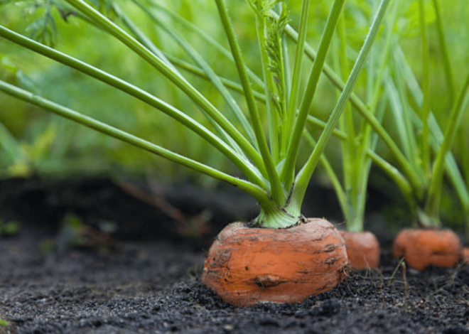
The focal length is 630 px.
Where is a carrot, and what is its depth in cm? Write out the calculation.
Pixel: (274, 263)
Endpoints: (203, 271), (345, 254)
Size in the image = sqrt((345 - 203)**2 + (271 - 254)**2) = 143 px
Real size ~ 4.5 cm
Depth = focal length * real size / size in the image = 630 * 4.5 / 143 = 19.8 cm
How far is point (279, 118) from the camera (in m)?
0.215
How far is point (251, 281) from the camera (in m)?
0.198
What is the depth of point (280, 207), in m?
0.207
